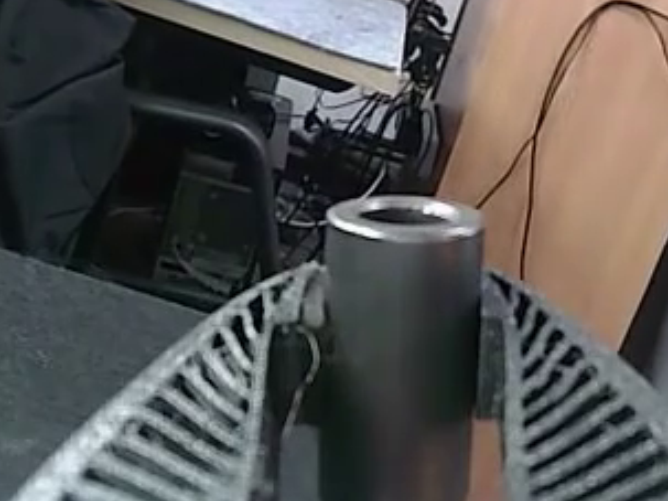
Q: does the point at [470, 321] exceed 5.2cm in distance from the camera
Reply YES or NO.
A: YES
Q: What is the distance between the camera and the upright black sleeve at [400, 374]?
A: About 12cm
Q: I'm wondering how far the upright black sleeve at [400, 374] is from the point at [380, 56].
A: About 76cm
